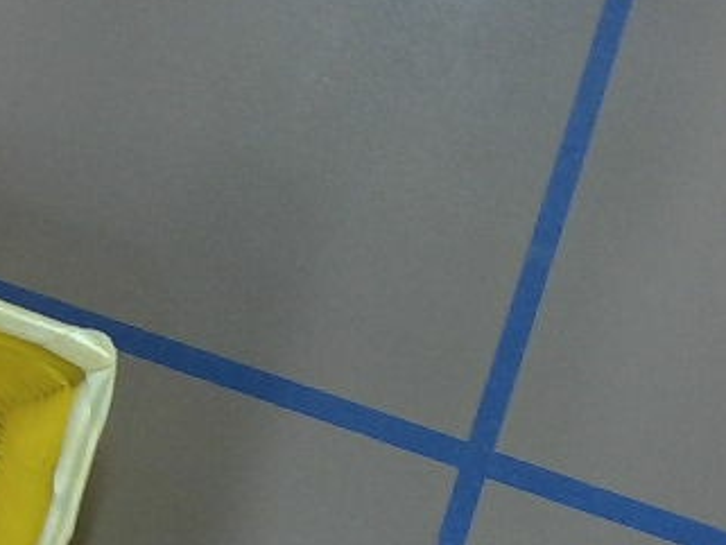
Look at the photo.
Farther one, point [53, 539] or point [123, 195]?
That would be point [123, 195].
How far back from the lens is point [460, 272]?
Approximately 0.389 metres.
How far is point [453, 35] from where the picture was taken?
It's about 0.399 metres away.
distance from camera to point [109, 261]?
It's about 0.378 metres away.
Depth reading at point [514, 177]?
Roughly 0.395 metres.
how far away is point [460, 272] from point [123, 195]
~0.128 metres
So how far away from us is point [322, 331] in this picture?
0.382 metres from the camera.
